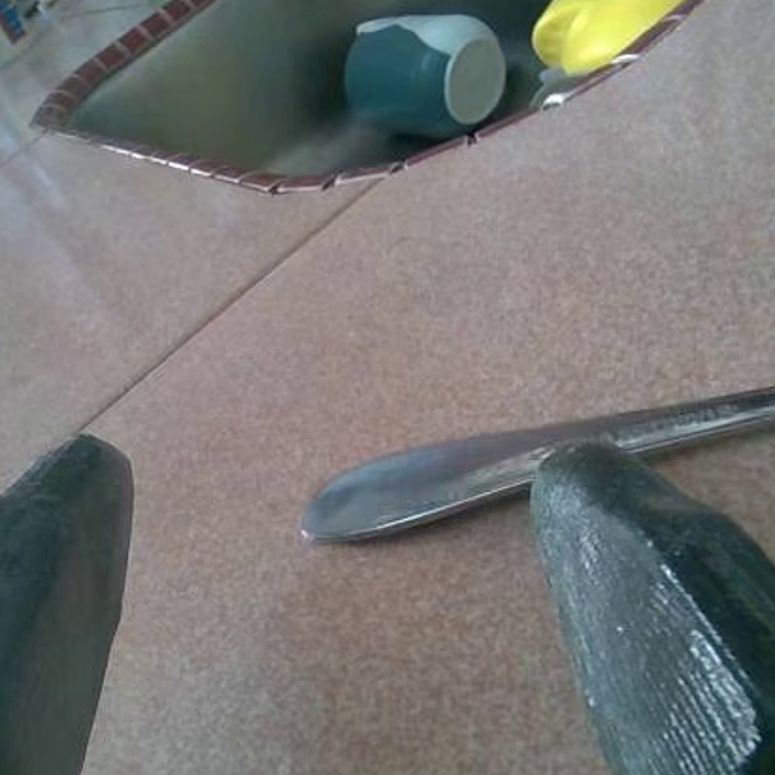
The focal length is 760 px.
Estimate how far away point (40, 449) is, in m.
0.186
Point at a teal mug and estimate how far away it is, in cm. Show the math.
Location: (423, 72)
Edge pixels: (346, 77), (504, 77)
Size in the image = 504 - 346 = 158 px
Physical size ≈ 11.1 cm
Depth = focal length × physical size / size in the image = 760 × 11.1 / 158 = 53.4 cm
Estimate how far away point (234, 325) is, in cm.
18.6
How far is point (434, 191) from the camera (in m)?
0.187
